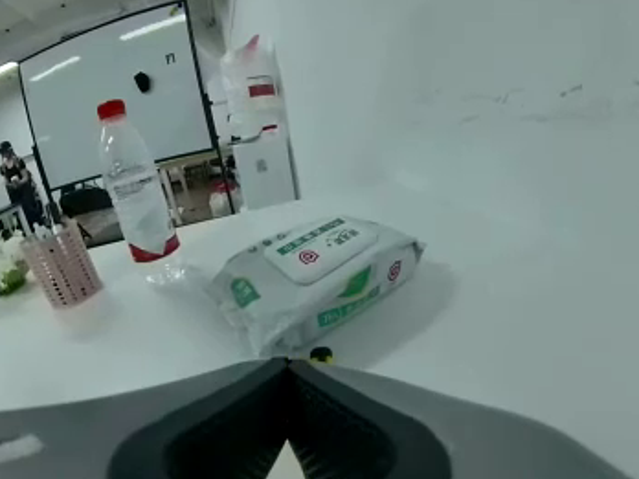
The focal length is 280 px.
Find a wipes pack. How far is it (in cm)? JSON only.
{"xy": [298, 281], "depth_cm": 21.2}
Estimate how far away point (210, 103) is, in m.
1.453
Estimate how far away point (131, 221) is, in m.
0.291
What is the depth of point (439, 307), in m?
0.218
